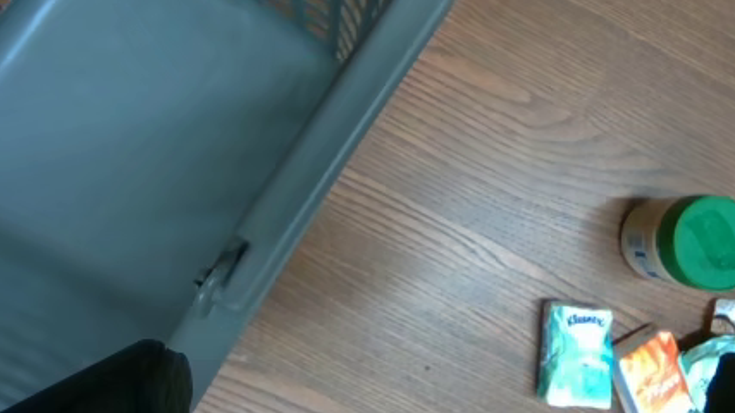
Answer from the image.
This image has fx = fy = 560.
Input: From the camera's view, can you rule out the green-lidded jar being to the right of the small teal packet at [575, 346]?
[A] no [B] yes
Output: A
Input: Drawing a vertical line through the small teal packet at [575, 346], how many of the green-lidded jar and the small teal packet at [575, 346] lie strictly to its right in the picture: none or one?
[A] one [B] none
Output: A
